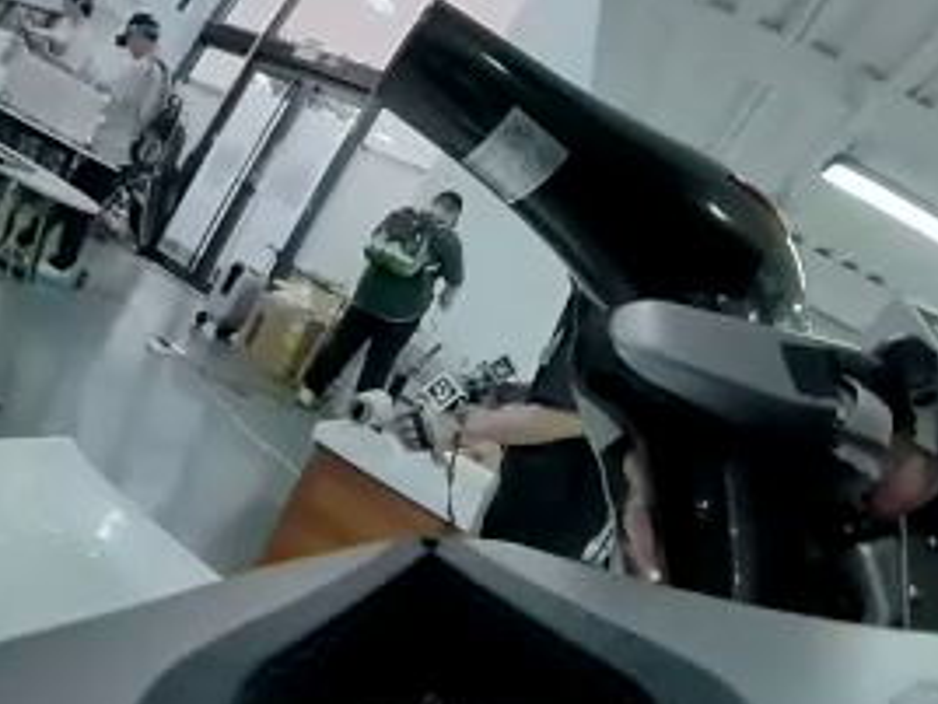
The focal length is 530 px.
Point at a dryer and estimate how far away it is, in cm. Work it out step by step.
Pixel: (589, 197)
Edges: (553, 255), (633, 119)
Size in the image = √((633 − 553)² + (255 − 119)²) = 158 px
Physical size ≈ 6.2 cm
Distance = focal length × physical size / size in the image = 530 × 6.2 / 158 = 20.8 cm
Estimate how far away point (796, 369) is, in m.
0.141
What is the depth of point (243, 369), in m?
3.092
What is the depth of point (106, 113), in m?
2.291
